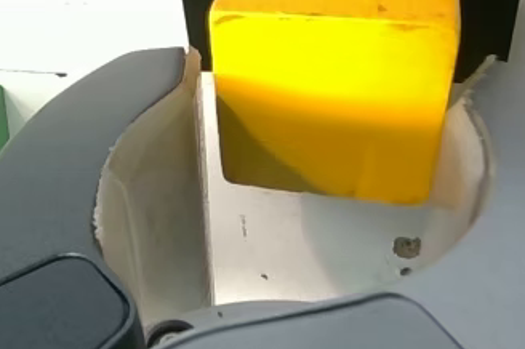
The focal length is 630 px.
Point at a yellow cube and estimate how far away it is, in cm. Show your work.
Pixel: (335, 24)
Opposite edges: (213, 64), (453, 64)
Span in the image = 453 - 213 = 240 px
Real span ≈ 3.9 cm
Depth = focal length * real span / span in the image = 630 * 3.9 / 240 = 10.2 cm
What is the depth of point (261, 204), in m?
0.244
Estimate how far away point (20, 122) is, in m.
0.256
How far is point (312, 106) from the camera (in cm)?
10.6
